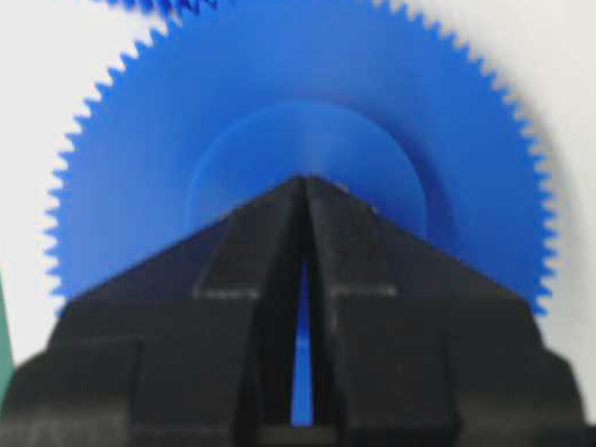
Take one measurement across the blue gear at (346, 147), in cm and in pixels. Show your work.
Actual size ≈ 10.9 cm
Edge pixels: (71, 139), (531, 154)
Size in pixels = √((531 - 71)² + (154 - 139)²) = 460 px
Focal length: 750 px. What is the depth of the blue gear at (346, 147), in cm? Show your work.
Depth = focal length × actual size / size in pixels = 750 × 10.9 / 460 = 17.8 cm
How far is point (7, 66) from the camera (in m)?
0.19
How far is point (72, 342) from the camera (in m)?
0.07
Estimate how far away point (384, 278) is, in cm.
9.1
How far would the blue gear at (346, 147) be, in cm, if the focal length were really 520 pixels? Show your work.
Depth = focal length × actual size / size in pixels = 520 × 10.9 / 460 = 12.3 cm
